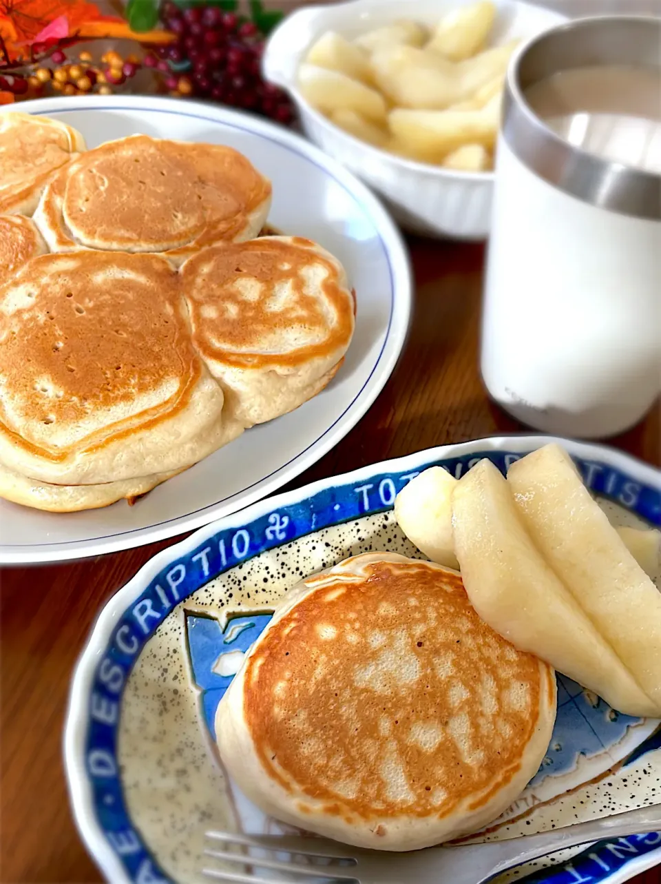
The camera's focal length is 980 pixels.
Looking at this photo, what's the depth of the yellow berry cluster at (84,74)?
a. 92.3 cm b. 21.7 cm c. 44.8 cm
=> c. 44.8 cm
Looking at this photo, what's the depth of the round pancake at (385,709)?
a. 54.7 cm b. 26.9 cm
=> b. 26.9 cm
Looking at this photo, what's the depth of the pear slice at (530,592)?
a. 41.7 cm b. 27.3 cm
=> b. 27.3 cm
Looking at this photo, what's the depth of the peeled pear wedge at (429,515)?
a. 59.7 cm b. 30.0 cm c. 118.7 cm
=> b. 30.0 cm
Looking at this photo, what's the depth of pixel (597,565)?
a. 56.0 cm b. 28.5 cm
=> b. 28.5 cm
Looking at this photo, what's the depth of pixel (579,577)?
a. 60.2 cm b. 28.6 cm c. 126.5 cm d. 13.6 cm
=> b. 28.6 cm
